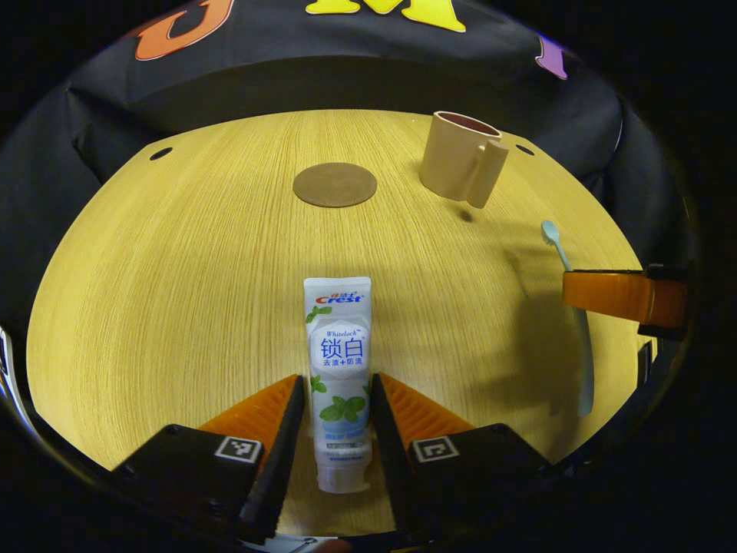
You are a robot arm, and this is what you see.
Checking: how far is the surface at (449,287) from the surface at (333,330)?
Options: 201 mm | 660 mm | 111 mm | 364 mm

111 mm

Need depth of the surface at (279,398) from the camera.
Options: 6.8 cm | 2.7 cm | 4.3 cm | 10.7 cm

10.7 cm

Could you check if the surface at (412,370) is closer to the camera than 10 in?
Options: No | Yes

Yes

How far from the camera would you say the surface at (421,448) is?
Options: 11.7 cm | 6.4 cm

6.4 cm

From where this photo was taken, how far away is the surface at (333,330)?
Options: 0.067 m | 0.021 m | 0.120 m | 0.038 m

0.120 m

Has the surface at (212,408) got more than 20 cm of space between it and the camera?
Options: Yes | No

No

